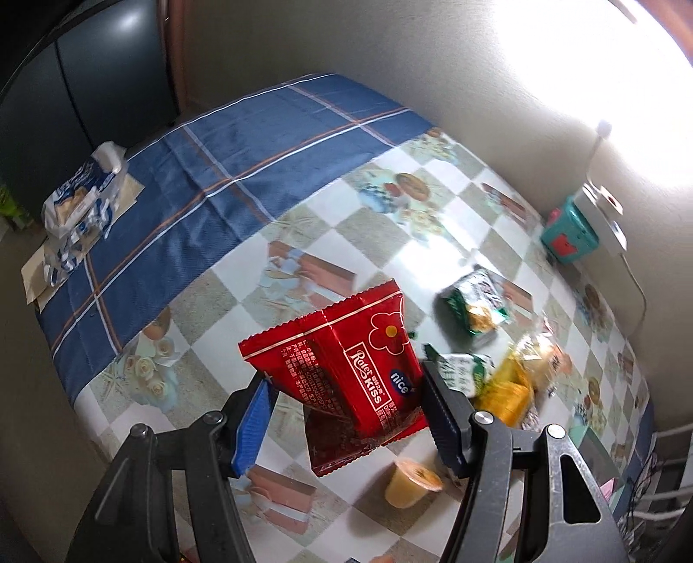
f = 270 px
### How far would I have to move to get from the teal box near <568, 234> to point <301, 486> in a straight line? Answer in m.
I'd say 0.478 metres.

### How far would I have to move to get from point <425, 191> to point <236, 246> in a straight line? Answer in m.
I'd say 0.250 metres.

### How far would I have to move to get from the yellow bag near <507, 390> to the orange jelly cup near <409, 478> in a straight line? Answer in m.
I'd say 0.112 metres.

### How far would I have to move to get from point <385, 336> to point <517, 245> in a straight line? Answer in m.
I'd say 0.341 metres.

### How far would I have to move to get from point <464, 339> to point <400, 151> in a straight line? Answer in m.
I'd say 0.286 metres.

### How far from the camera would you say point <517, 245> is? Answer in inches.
Depth: 13.1 inches.

